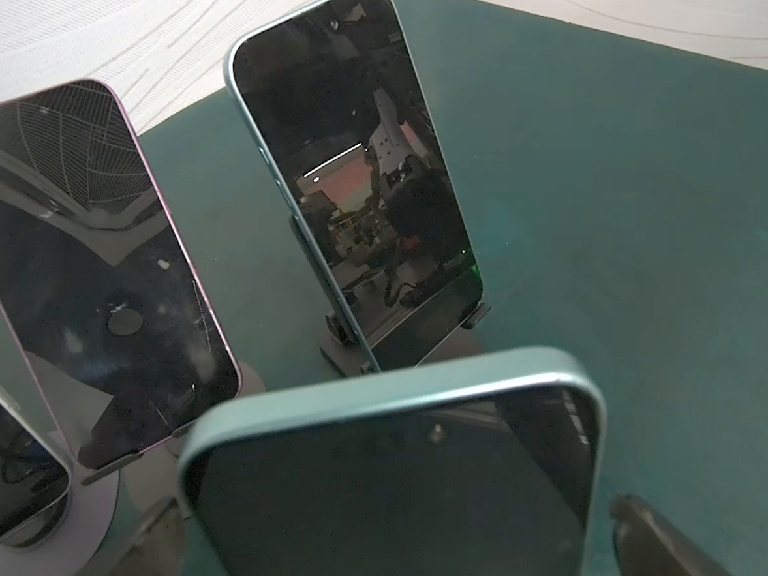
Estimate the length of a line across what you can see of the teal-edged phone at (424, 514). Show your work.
True size ≈ 7.1 cm
Endpoints: (194, 514), (592, 514)
Size in pixels = 592 − 194 = 398 px
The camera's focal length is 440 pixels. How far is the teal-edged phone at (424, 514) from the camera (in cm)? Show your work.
Distance from the camera = focal length × true size ÷ size in pixels = 440 × 7.1 ÷ 398 = 7.8 cm
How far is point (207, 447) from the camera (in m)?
0.066
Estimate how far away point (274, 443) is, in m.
0.066
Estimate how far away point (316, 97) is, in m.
0.156
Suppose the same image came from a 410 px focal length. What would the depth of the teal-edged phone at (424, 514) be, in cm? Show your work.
Distance from the camera = focal length × true size ÷ size in pixels = 410 × 7.1 ÷ 398 = 7.3 cm
